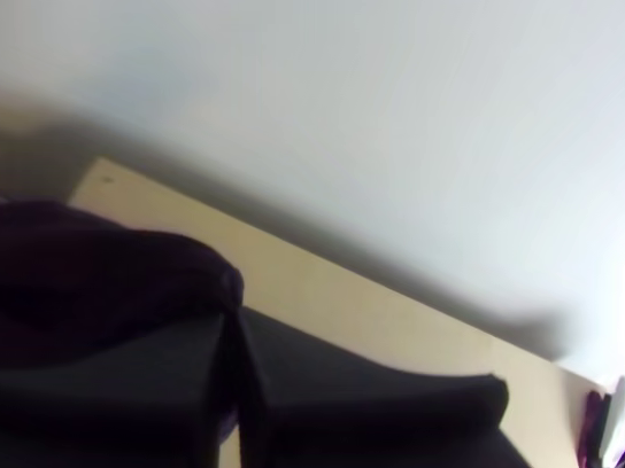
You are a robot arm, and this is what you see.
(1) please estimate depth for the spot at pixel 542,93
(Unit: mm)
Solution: 411 mm
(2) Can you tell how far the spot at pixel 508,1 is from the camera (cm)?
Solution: 33.6 cm
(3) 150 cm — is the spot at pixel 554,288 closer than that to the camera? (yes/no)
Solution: Yes
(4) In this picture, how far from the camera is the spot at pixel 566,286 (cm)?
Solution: 68.4 cm
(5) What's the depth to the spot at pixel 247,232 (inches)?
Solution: 18.1 in
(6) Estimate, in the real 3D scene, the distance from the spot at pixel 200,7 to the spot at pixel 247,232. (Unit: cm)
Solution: 26.7 cm
